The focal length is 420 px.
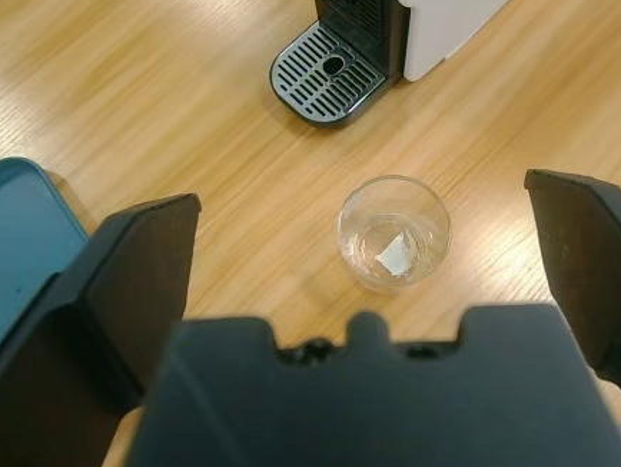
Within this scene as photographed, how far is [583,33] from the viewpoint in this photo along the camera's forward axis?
0.36 m

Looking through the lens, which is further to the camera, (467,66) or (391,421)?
(467,66)

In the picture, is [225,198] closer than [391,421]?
No

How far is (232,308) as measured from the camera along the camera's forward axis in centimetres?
34.9

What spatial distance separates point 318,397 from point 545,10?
17.81 inches

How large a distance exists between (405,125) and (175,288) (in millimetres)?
300

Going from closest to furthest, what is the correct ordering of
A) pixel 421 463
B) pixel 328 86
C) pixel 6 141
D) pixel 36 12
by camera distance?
1. pixel 421 463
2. pixel 328 86
3. pixel 6 141
4. pixel 36 12

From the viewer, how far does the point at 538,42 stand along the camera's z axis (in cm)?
36.5

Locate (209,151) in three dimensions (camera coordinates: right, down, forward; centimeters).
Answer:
(-8.7, -7.2, 38.3)

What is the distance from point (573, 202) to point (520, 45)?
347mm

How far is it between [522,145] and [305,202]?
0.19 metres

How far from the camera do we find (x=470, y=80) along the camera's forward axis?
1.200ft

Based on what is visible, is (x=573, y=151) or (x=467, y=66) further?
(x=467, y=66)

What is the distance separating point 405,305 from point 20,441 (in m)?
0.29

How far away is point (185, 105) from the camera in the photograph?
0.40m

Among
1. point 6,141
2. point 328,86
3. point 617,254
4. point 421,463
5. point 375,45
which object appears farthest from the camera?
point 6,141

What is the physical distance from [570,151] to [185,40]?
0.36 m

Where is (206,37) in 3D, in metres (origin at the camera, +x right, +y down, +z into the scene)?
(-0.097, -0.184, 0.412)

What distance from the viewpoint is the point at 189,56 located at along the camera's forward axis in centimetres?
40.9

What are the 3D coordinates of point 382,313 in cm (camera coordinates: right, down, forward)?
(5.7, 6.2, 33.0)

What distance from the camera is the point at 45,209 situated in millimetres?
388

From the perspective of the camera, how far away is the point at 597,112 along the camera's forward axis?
34.2cm

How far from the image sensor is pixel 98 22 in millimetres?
431
